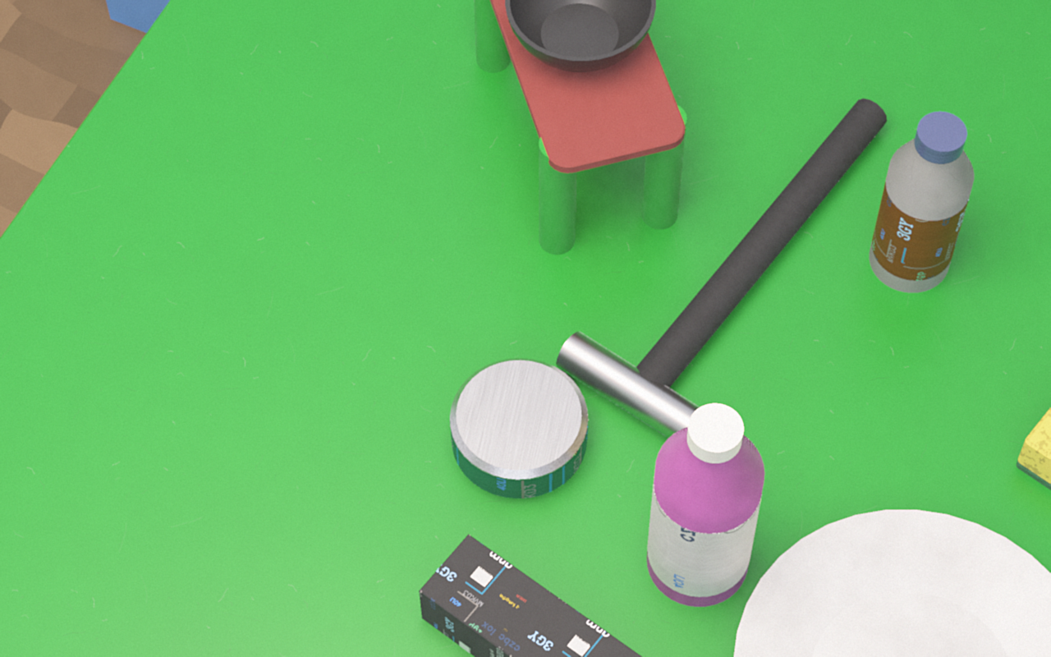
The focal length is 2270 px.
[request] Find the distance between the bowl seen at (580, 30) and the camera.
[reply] Around 1.45 metres.
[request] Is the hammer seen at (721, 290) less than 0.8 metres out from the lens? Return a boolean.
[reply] false
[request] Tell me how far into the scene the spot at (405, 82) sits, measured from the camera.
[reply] Looks like 1.57 metres.
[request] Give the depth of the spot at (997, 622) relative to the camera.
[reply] The spot at (997, 622) sits about 1.35 metres away.
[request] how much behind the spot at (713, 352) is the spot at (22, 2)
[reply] About 1.27 metres.
